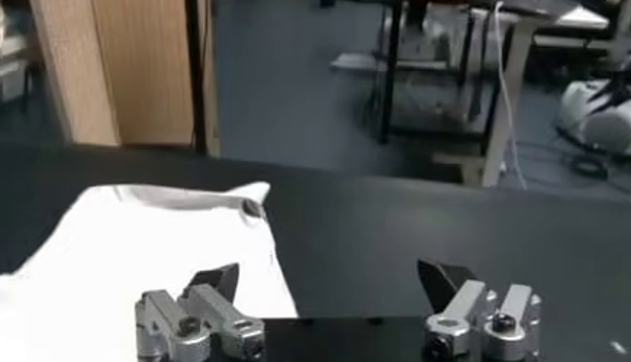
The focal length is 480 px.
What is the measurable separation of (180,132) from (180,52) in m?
0.353

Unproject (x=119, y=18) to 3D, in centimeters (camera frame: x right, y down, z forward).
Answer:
(-73.8, -61.5, 175.5)

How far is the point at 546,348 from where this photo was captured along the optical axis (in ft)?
1.034

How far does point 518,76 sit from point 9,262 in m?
1.446

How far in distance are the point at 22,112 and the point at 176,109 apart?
1.066 m

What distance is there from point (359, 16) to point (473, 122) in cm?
271.9

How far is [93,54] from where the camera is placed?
4.251 feet

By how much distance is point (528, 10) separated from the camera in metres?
1.250

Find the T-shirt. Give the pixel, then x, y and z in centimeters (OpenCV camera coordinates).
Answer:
(58,291), at (-18.2, 7.8, 33.8)

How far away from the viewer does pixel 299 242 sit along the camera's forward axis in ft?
1.308

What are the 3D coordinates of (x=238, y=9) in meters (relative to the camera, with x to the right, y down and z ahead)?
(-0.826, -1.843, 5.028)

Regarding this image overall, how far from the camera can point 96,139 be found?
4.185 ft

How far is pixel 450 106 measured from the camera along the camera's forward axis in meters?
2.819

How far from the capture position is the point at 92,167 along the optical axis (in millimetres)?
493

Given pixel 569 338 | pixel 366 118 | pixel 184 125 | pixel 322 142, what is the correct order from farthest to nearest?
1. pixel 366 118
2. pixel 322 142
3. pixel 184 125
4. pixel 569 338

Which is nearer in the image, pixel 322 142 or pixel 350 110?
pixel 322 142

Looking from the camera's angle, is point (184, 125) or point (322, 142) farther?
point (322, 142)

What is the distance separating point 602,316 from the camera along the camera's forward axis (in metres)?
0.340
